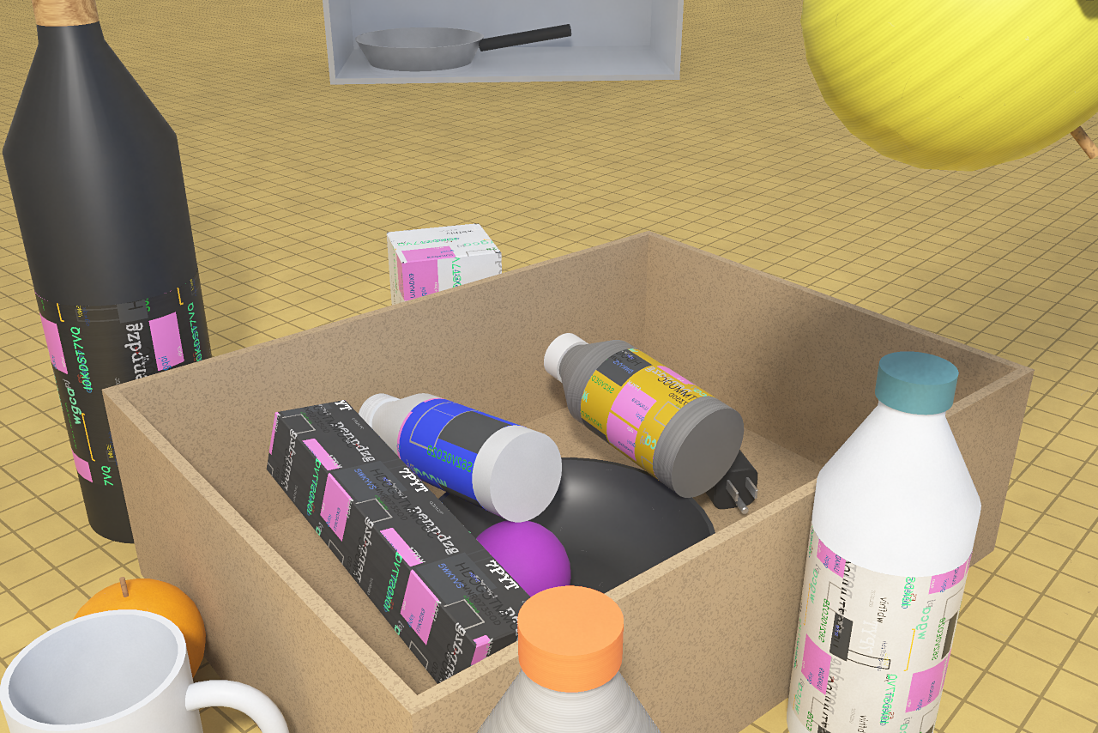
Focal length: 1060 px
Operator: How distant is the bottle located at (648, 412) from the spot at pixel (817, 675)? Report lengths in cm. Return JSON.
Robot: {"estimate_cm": 17.8}
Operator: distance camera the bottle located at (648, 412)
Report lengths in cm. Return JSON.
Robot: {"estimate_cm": 59.0}
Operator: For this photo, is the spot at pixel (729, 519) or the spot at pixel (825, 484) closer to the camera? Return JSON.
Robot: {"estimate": "spot at pixel (825, 484)"}
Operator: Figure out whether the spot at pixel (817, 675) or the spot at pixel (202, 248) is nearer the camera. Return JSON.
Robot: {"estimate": "spot at pixel (817, 675)"}
